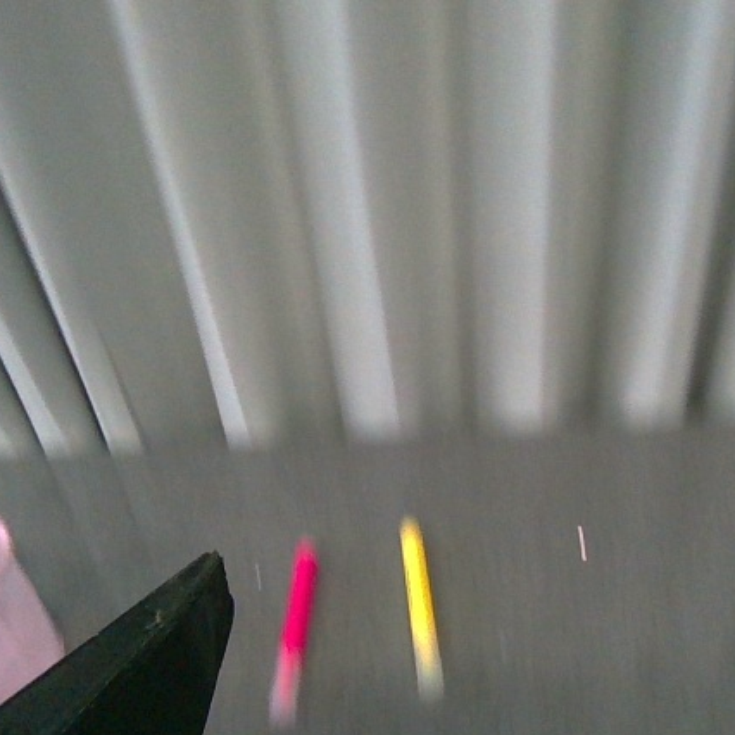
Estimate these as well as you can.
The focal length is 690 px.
Input: Suppose I mirror this picture across its vertical axis. Would the pink cup then appear on the left or right? Format: JSON
Output: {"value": "right"}
Input: If the robot was trying to centre the pink cup, did its aim overshoot to the right? Format: JSON
Output: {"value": "yes"}
